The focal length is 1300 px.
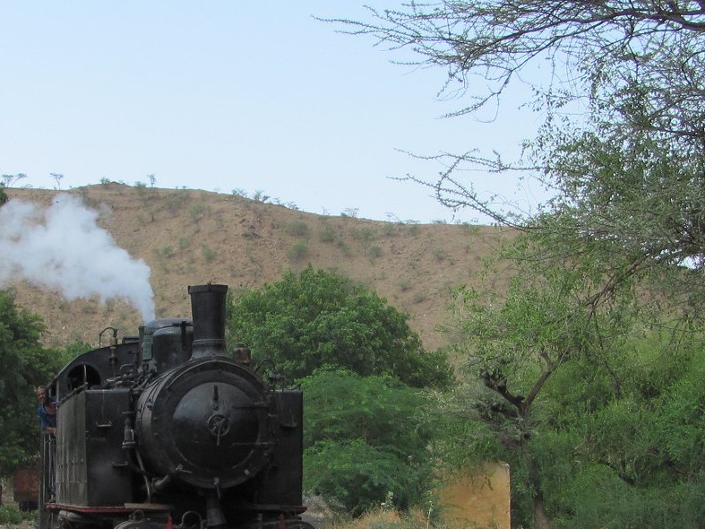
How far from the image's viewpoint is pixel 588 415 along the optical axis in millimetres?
25196

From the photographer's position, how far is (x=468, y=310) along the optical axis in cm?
2397

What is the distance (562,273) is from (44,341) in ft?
187

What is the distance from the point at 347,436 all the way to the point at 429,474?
109 inches

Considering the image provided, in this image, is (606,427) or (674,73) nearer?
(674,73)

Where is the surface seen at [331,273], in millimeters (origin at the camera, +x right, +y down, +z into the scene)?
(-760, 345, 44609)

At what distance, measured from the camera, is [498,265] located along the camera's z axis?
2443cm

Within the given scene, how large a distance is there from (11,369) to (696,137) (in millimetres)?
30147

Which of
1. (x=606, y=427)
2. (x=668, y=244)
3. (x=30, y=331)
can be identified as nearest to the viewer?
(x=668, y=244)

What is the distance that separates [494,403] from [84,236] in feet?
26.3

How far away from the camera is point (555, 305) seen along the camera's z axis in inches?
531

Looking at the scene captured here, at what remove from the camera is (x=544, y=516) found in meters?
23.0

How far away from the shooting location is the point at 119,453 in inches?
481

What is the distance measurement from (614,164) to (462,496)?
1546 cm

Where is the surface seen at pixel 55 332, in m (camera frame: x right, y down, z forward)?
(-16.16, 3.63, 69.59)

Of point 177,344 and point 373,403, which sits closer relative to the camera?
point 177,344

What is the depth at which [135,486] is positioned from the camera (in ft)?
40.4

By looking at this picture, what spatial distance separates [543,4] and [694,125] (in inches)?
70.1

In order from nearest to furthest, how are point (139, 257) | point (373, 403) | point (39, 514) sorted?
point (39, 514), point (373, 403), point (139, 257)

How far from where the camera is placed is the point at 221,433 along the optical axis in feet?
38.4

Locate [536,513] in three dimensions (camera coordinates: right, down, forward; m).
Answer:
(3.28, 4.47, 23.49)

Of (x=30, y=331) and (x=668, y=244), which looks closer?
(x=668, y=244)

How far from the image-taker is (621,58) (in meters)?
11.9
